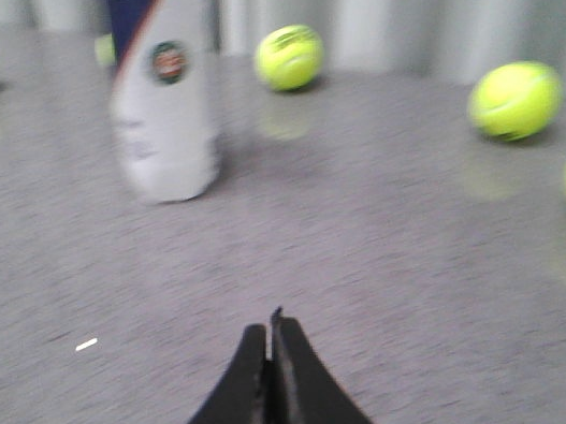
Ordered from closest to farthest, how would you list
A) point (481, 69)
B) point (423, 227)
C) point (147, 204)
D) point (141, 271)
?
point (141, 271) → point (423, 227) → point (147, 204) → point (481, 69)

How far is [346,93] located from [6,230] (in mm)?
381

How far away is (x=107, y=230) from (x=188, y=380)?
0.160 m

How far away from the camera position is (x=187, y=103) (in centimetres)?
38.4

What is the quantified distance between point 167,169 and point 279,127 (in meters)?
0.170

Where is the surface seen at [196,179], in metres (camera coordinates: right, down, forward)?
(-0.070, -0.026, 0.424)

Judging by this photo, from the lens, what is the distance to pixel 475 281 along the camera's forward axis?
0.346 m

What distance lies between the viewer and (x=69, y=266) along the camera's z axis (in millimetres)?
362

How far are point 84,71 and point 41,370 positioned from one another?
497mm

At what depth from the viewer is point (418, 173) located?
0.460 m

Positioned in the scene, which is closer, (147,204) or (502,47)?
(147,204)

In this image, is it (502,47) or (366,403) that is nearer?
(366,403)

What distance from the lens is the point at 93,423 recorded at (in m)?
0.262

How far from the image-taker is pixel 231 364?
0.307 feet

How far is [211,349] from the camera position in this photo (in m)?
0.301

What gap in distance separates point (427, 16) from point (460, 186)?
28.2 cm

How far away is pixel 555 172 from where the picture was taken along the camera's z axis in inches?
18.04

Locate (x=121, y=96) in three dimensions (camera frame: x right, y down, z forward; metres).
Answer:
(-0.114, -0.082, 0.371)

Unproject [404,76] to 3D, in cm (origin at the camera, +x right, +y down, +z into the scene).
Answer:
(14.8, -16.6, 65.8)

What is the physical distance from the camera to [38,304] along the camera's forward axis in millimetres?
333

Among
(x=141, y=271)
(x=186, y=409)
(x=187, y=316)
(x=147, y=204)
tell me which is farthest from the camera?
(x=147, y=204)

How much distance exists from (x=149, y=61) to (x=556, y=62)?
46.2cm

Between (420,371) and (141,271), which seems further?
(141,271)
